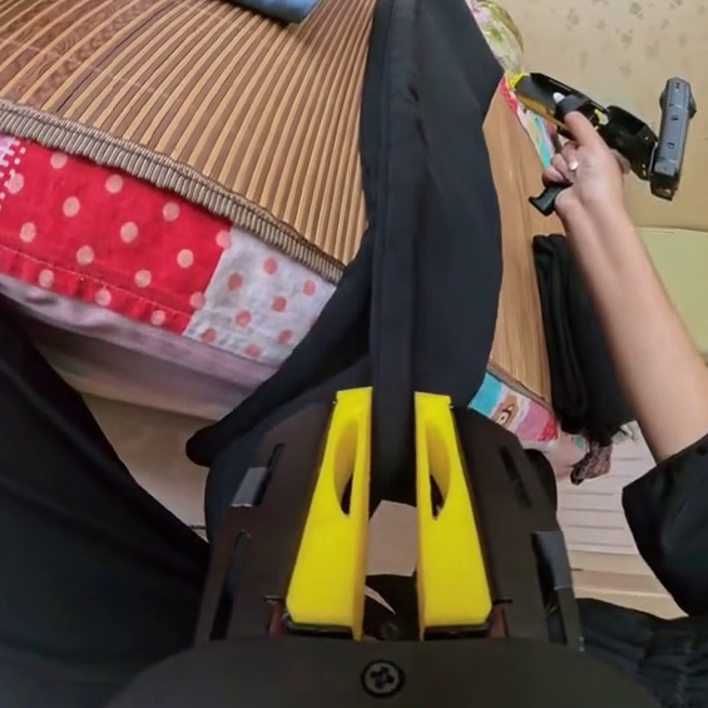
Question: How far is the point at column 251, row 347 from me, looking through this camera, in cm? Number only.
Answer: 22.1

Question: Can you tell how far the point at column 558, row 270 is from the camera, in cm? Number only.
Answer: 62.1

Question: quick q: the point at column 643, row 199 under 400 centimeters from the cam?
Answer: Yes.

Question: ok so the point at column 600, row 429 and the point at column 257, row 130, which one is further away from the camera in this shot
Answer: point at column 600, row 429

Question: Estimate how far from the lens the point at column 167, row 139 is. I need it in cm. Number only.
Answer: 15.3

Question: What distance is the point at column 437, row 557 from the camera at, in cm? Number only.
Answer: 6.5

Question: The point at column 437, row 557 and the point at column 257, row 130: distance, in cm? Number only.
Answer: 23.7

